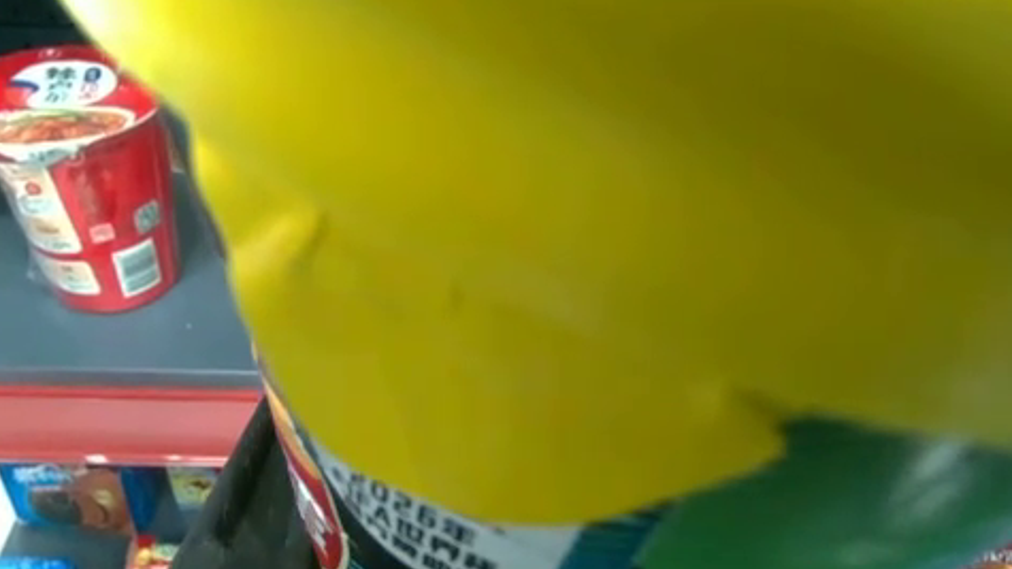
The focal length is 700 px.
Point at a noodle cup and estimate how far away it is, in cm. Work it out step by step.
Location: (58, 122)
Opposite edges: (16, 215), (161, 118)
Size in pixels = √((161 − 16)² + (215 − 118)²) = 174 px
Real size ≈ 7.8 cm
Depth = focal length × real size / size in pixels = 700 × 7.8 / 174 = 31.4 cm
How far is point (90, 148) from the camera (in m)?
0.286
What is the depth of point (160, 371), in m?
0.340
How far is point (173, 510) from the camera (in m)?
0.720
